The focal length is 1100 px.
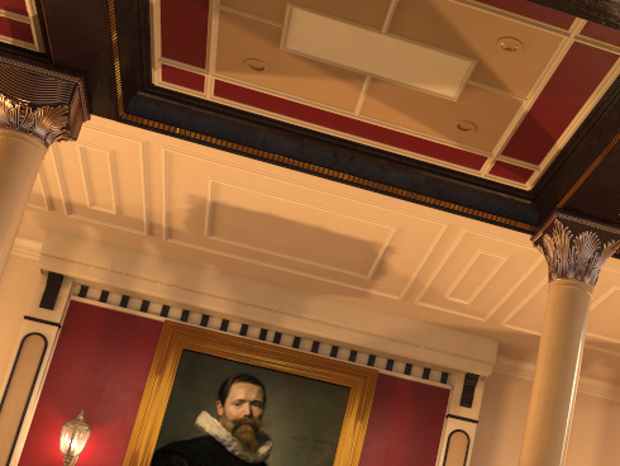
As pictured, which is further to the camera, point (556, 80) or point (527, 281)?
point (527, 281)

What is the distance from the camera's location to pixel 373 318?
13.0 metres

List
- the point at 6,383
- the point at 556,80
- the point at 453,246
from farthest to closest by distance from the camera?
1. the point at 6,383
2. the point at 453,246
3. the point at 556,80

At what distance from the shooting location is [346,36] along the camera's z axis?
25.2 ft

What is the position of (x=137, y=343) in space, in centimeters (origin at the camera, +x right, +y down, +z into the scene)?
(-190, 128, 1299)

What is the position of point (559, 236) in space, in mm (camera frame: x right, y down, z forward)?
(1973, 13, 8581)

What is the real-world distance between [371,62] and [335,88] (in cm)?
52

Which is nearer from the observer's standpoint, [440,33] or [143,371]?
[440,33]

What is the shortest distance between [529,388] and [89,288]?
5393 millimetres

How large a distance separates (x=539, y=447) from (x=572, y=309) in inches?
44.8

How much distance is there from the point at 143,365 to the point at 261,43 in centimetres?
580

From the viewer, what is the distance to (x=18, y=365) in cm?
1265

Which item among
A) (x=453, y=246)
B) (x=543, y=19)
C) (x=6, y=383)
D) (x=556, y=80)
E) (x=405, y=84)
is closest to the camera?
(x=543, y=19)

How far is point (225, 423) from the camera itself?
1274 centimetres

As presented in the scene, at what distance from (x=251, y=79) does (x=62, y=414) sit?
18.3ft

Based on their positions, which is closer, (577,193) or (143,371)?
(577,193)

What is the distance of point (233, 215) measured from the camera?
448 inches

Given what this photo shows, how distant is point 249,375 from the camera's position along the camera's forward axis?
1296cm

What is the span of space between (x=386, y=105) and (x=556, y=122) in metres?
1.28

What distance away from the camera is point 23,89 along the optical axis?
8.39 metres

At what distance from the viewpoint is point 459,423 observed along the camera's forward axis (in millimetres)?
12937

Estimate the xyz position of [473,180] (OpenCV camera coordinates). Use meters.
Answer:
(1.34, -0.44, 9.05)

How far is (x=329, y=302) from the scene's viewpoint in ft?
42.6
